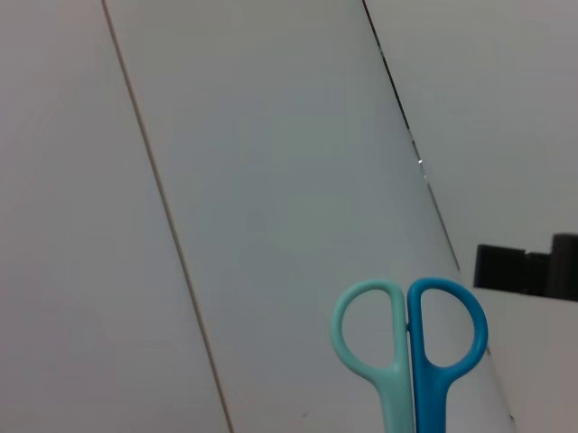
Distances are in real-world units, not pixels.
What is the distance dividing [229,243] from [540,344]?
417 millimetres

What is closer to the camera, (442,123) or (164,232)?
(164,232)

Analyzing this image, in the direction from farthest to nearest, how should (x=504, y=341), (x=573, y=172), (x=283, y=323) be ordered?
(x=504, y=341) → (x=573, y=172) → (x=283, y=323)

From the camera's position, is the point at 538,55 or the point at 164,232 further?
the point at 538,55

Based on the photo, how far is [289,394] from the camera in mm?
481

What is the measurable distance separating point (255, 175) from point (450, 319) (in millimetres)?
321

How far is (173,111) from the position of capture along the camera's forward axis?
1.604 feet

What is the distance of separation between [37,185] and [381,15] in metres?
0.528

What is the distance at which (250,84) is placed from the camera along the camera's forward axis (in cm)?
56.6

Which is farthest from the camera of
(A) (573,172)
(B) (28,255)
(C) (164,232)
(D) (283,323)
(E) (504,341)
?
(E) (504,341)

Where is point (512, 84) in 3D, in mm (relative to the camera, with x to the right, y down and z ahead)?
(268, -157, 648)

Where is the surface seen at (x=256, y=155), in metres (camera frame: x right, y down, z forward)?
(-0.026, -0.062, 0.541)

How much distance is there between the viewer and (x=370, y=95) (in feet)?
2.325

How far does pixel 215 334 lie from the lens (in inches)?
17.68

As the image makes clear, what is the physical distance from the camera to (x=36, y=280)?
1.215 ft

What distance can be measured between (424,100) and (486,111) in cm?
8.3

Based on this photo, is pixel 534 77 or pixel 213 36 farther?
pixel 534 77

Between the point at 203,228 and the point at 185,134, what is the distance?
8.7 centimetres

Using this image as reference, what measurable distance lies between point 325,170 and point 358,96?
138 millimetres

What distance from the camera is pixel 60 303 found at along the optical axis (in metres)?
0.376

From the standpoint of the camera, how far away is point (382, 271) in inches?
24.37

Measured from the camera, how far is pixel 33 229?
0.379m

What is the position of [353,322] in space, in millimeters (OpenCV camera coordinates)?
(72, 106, 562)
